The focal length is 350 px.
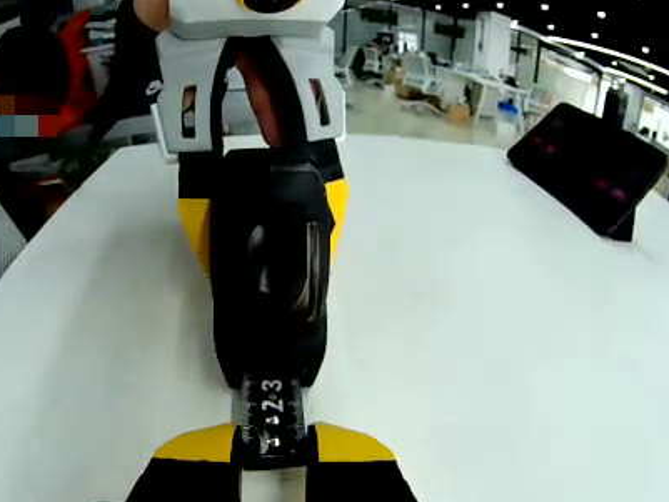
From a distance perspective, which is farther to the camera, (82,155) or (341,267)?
(82,155)

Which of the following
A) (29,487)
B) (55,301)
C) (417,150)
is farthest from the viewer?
(417,150)

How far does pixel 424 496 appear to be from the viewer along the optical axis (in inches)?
4.25

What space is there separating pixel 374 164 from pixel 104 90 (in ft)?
3.231

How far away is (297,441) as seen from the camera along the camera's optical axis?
114 millimetres

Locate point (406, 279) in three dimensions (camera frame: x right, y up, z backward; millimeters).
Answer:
(47, -18, -225)

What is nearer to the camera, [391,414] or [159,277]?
[391,414]

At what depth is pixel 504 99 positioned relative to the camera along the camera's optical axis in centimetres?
365.0

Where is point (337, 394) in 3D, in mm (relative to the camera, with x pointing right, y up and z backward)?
(3, -64, -148)

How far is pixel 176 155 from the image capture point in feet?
0.515

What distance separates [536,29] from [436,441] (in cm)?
630.3

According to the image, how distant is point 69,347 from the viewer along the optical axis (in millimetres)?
140

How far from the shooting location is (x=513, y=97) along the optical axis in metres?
3.662

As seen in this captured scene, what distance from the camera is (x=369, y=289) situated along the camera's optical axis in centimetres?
21.4

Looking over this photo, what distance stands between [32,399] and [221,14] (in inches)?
7.58

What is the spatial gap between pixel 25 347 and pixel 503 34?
6002mm

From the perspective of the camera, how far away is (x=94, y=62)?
0.831 m
